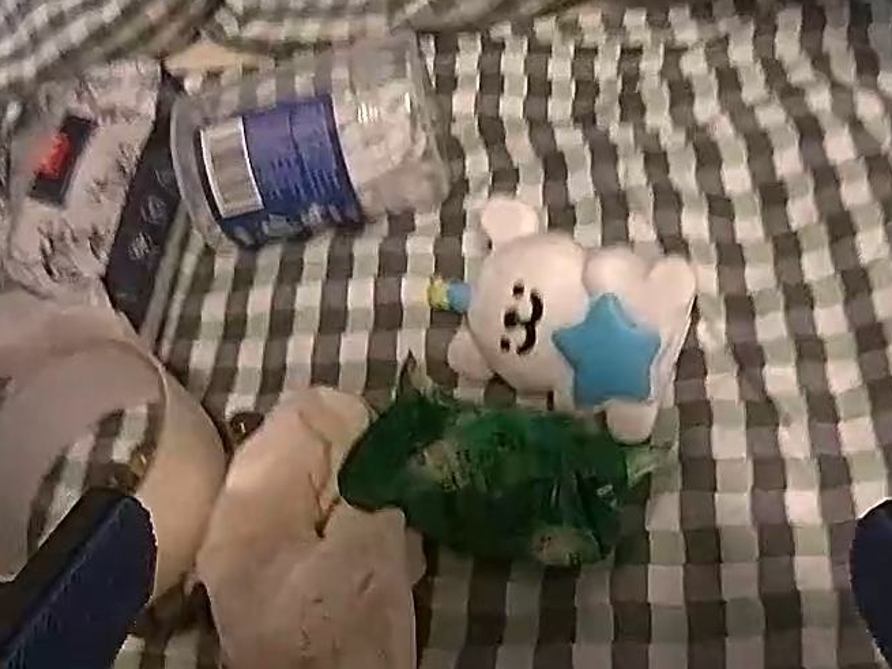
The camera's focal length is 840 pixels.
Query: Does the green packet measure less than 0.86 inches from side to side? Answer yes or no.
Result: no
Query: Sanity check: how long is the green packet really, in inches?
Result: 2.6 inches
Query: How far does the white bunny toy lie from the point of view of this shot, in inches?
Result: 8.4 inches
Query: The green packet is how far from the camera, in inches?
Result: 7.7 inches
